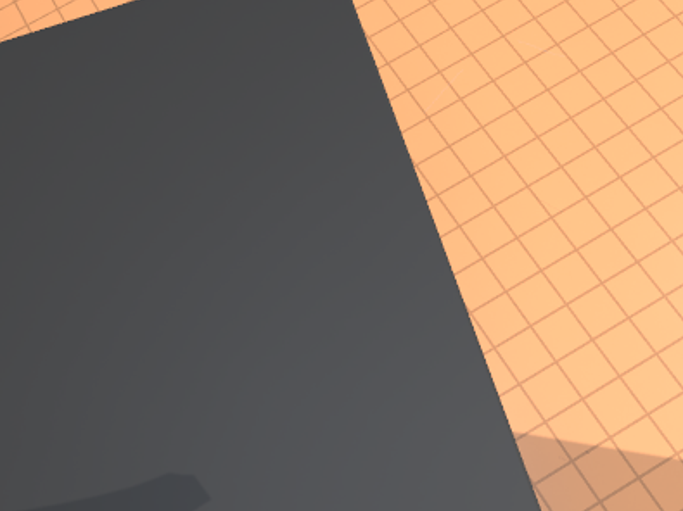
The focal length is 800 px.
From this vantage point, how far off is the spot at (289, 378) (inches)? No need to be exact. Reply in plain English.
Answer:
From where the picture was taken, the spot at (289, 378) is about 7 in away.
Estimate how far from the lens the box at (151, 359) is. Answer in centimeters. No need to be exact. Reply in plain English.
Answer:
From the lens, the box at (151, 359) is about 17 cm away.
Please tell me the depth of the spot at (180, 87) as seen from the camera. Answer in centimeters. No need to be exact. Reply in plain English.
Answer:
Measured from the camera, the spot at (180, 87) is 19 cm away.
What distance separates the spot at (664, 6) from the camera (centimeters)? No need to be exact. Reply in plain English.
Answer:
Looking through the camera, the spot at (664, 6) is about 26 cm away.
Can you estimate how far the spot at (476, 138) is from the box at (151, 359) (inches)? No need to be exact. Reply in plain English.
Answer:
The box at (151, 359) and the spot at (476, 138) sit about 5 in from each other.
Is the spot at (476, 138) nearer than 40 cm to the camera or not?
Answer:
yes
